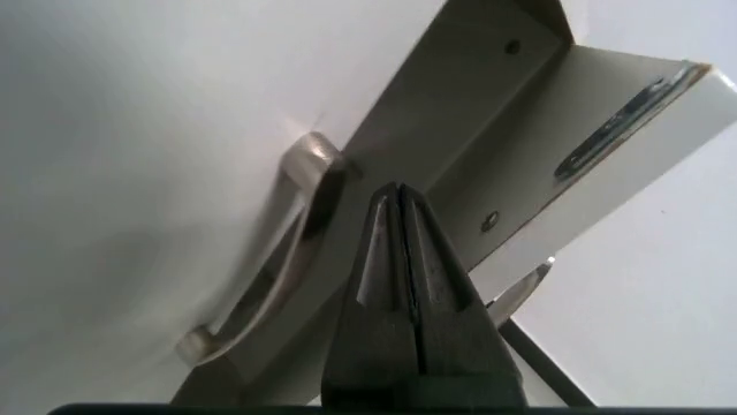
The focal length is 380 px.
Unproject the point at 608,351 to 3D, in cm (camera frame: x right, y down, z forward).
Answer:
(82.9, 47.4, 125.9)

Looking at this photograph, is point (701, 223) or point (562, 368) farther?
point (562, 368)

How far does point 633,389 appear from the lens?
3.984 ft

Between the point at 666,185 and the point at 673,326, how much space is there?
1.507 ft

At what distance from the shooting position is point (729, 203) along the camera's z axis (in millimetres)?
1010

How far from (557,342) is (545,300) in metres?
0.174

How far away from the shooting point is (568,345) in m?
1.323

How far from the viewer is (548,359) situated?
136.5 centimetres

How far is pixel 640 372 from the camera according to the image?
1200 mm

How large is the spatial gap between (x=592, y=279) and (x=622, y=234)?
0.177 m

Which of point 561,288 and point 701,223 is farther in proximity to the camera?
point 561,288

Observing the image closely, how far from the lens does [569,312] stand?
4.224 feet

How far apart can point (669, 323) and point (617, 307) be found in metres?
0.144

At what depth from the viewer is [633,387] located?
1.214 meters

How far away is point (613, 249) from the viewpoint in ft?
3.838

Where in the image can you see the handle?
(302,251)

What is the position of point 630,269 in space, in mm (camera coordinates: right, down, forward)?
(834, 180, 1163)
